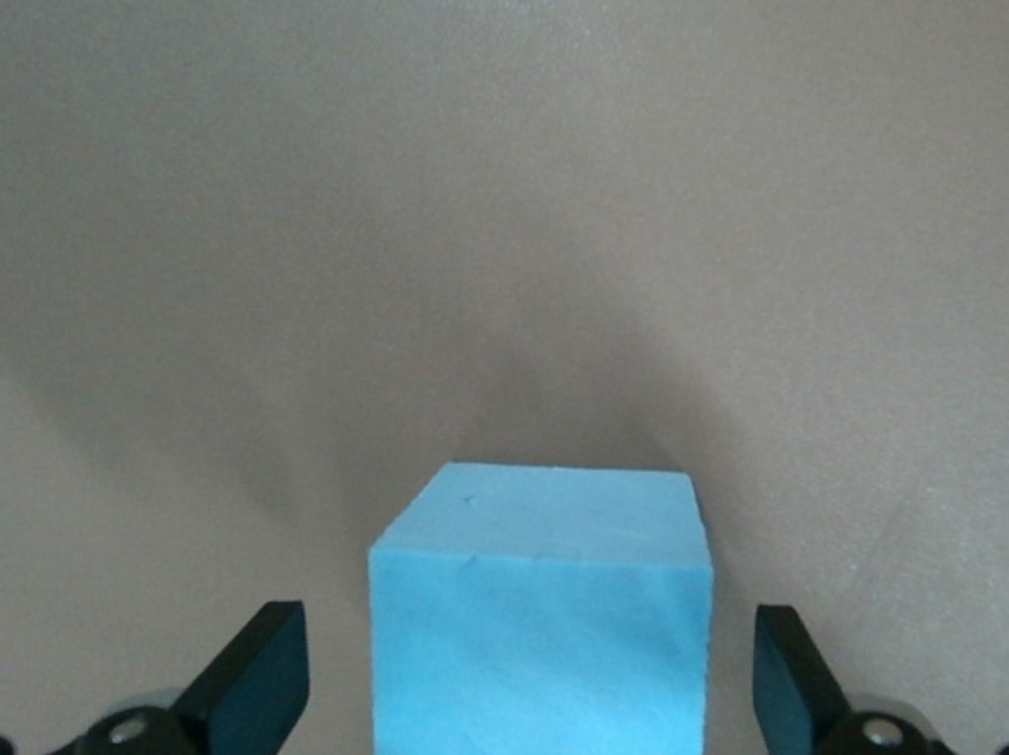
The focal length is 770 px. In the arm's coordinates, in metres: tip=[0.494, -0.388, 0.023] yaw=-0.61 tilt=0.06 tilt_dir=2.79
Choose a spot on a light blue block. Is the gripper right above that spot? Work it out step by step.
Light blue block: at (543, 594)
Where the gripper would land: (530, 654)
Offset right in the picture ≈ 0.007 m
Offset up in the picture ≈ 0.025 m
Picture right, in the arm's axes = (cos(yaw), sin(yaw)) = (cos(-0.61), sin(-0.61)) = (0.820, -0.573)
Picture up, in the arm's axes = (-sin(yaw), cos(yaw)) = (0.573, 0.820)
Move = offset right × picture right + offset up × picture up = 0.007 × (0.820, -0.573) + 0.025 × (0.573, 0.820) = (0.020, 0.016) m
New position = tip + move = (0.494, -0.388) + (0.020, 0.016) = (0.514, -0.372) m
Length of the move = √(0.020² + 0.016²) = 0.026 m
Lined up (within 0.02 m)? 0.026 ≥ 0.02, so no
